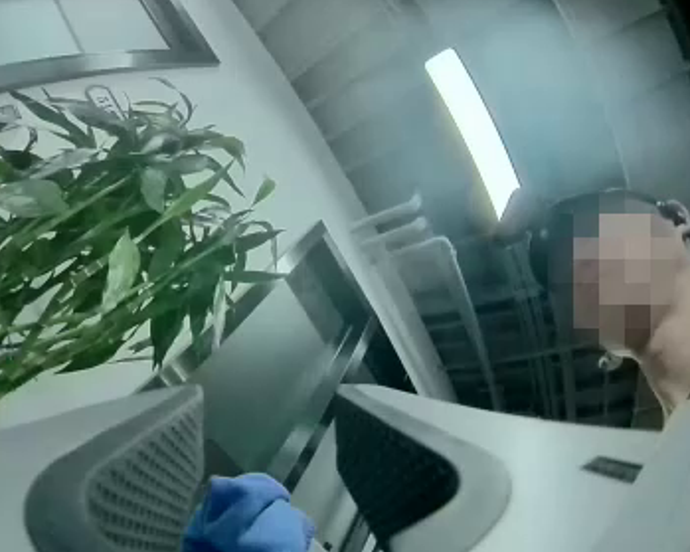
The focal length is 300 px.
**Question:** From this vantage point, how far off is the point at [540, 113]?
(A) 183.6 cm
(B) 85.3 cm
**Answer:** A

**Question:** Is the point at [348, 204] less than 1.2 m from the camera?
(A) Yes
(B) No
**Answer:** B

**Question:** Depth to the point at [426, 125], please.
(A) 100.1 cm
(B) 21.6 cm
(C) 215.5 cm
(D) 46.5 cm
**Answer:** C

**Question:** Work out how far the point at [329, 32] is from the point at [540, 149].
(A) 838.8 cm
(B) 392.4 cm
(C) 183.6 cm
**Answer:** C

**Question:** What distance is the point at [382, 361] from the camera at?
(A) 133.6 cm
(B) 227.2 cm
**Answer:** B

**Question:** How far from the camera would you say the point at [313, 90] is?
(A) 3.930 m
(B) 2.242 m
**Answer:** B

